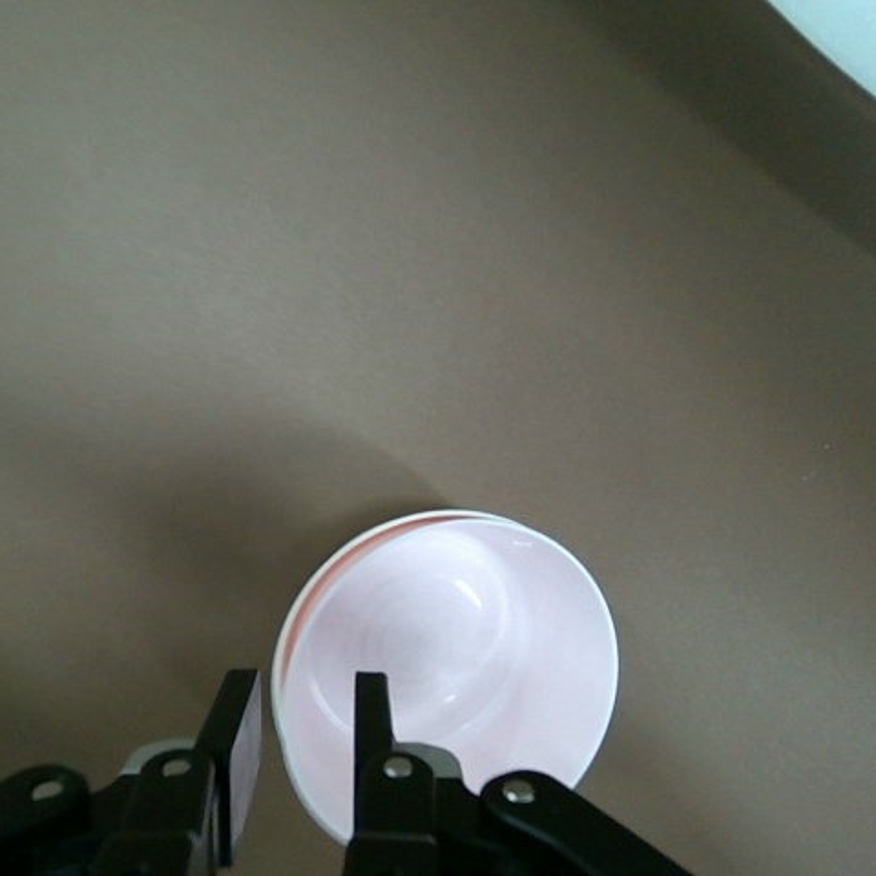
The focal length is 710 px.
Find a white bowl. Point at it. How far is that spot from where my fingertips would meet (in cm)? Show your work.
Where the fingertips would meet: pixel (306, 713), depth ≈ 16.4 cm
White bowl: pixel (484, 621), depth ≈ 25.7 cm
Ahead = object depth − fingertip depth = 25.7 − 16.4 = 9.3 cm
Right of the fingertips ≈ 5.9 cm
Down from the fingertips ≈ 0.2 cm
Total distance = √(ahead² + right² + down²) = √(9.3² + 5.9² + 0.2²) = 11.0 cm
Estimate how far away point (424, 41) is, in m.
0.25
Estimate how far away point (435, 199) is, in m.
0.26
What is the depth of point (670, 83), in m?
0.26
